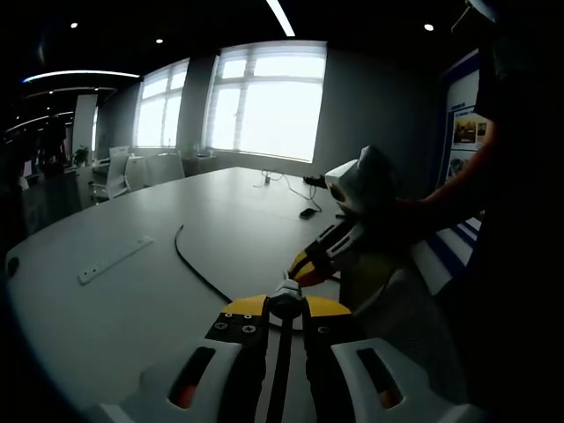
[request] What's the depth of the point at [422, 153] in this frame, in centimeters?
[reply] roughly 171 cm
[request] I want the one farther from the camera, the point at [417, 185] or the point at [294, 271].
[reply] the point at [417, 185]
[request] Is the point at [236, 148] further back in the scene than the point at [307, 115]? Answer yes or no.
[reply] yes
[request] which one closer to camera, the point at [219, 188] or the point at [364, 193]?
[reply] the point at [364, 193]
